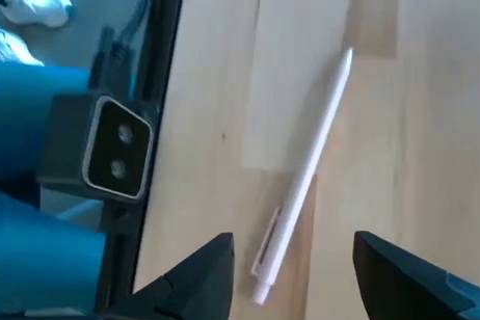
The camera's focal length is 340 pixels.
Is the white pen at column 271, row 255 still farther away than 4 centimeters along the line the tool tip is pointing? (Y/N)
Y
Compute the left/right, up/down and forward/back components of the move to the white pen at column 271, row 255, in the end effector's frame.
left by 0.8 centimeters, down by 3.9 centimeters and forward by 5.7 centimeters
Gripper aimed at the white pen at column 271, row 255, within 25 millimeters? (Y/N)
N
